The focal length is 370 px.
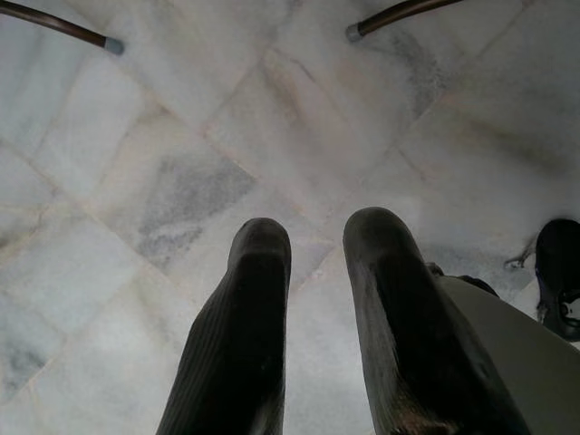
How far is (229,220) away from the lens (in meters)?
0.661

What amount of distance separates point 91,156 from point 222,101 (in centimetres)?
27.8

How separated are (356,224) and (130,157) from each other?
68.0 cm

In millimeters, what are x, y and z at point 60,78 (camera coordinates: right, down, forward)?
(-451, -274, 691)

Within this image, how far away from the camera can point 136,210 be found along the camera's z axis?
686mm

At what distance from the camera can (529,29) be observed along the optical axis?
590mm

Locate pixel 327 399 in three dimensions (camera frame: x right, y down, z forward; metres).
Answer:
(0.056, 0.317, 0.654)

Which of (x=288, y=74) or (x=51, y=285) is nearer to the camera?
(x=288, y=74)

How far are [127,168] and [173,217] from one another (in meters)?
0.130

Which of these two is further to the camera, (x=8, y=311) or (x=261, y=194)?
(x=8, y=311)

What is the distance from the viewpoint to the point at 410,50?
0.611m

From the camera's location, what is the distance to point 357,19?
0.619 m

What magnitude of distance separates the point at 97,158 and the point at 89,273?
0.732ft

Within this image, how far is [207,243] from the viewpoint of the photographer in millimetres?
670

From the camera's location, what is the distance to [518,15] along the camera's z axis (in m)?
0.590

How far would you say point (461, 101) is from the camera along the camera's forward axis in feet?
1.986

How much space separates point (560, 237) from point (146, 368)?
76.3 centimetres

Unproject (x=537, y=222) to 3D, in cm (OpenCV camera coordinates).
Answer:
(39.4, 0.2, 59.7)

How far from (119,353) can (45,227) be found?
11.36 inches

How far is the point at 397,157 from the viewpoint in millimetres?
620
